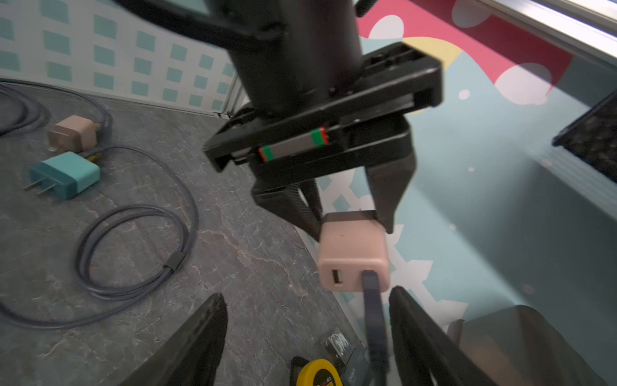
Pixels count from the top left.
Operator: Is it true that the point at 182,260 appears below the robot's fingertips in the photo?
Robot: No.
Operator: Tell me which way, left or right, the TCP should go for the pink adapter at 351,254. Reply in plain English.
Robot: In the photo, the pink adapter at 351,254 is found to the right of the gripper.
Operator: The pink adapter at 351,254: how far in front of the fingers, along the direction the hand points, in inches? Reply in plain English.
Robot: For the fingertips to be even with the pink adapter at 351,254, the arm must advance 1.2 inches.
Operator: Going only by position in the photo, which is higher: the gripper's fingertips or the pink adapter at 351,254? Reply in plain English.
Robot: In the photo, the pink adapter at 351,254 appears higher than the gripper's fingertips.
